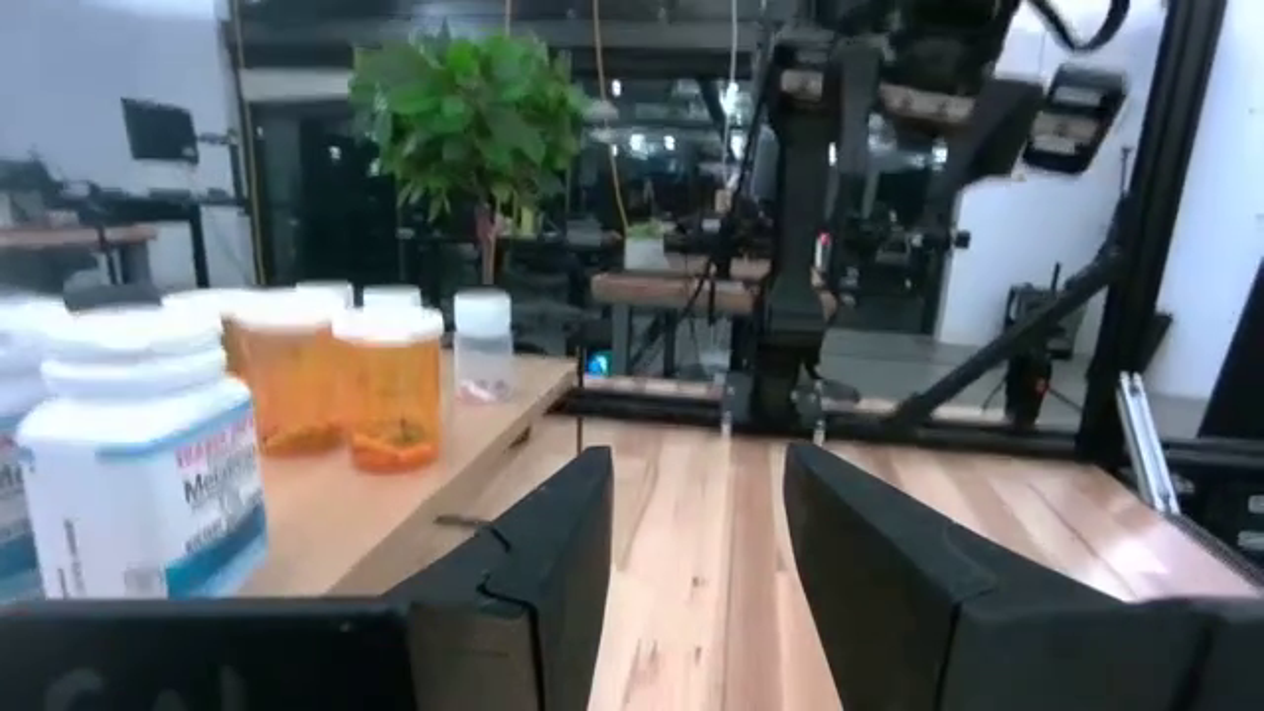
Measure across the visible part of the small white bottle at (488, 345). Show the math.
Actual size ≈ 3.3 cm
Edge pixels: (455, 345), (512, 345)
Size in pixels = 512 − 455 = 57 px
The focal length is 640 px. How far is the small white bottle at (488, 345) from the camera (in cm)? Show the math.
Depth = focal length × actual size / size in pixels = 640 × 3.3 / 57 = 37.1 cm
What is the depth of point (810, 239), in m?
0.708
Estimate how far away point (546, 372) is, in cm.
44.7
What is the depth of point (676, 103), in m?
3.750
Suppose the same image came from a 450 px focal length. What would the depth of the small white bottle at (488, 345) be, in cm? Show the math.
Depth = focal length × actual size / size in pixels = 450 × 3.3 / 57 = 26.1 cm
